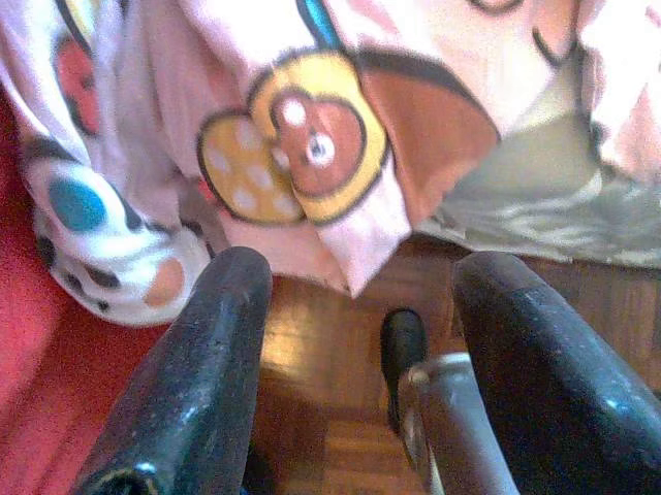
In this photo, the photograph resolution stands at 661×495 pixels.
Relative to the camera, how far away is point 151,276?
0.808ft

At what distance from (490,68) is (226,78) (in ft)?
0.43

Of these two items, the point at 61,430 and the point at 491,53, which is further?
the point at 61,430

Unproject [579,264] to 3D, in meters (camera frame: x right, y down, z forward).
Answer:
(0.406, 0.025, 0.656)

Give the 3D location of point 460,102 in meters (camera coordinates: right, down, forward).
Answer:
(0.067, -0.074, 0.208)

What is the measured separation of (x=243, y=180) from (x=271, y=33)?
8.0cm

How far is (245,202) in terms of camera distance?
0.24 metres

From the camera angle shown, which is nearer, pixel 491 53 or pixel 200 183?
pixel 491 53

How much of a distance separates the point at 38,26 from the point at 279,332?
53.7 cm

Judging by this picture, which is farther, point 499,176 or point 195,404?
point 499,176

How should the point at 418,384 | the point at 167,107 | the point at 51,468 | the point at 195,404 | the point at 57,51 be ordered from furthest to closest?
1. the point at 418,384
2. the point at 51,468
3. the point at 167,107
4. the point at 57,51
5. the point at 195,404

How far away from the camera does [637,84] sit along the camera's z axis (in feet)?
0.73

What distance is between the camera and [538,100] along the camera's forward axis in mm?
237

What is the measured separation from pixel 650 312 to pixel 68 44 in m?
0.82

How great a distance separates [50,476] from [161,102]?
9.71 inches

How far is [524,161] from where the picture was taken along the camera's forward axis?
0.27m

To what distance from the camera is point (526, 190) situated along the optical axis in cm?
28.7

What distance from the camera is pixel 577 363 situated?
60 mm

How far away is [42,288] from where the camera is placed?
227 mm

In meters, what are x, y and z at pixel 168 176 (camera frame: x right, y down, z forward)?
(-0.090, -0.041, 0.238)

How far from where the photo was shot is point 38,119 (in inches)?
7.23

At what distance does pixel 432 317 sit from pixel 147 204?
1.724ft

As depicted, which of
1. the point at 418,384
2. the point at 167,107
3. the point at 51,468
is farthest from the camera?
the point at 418,384
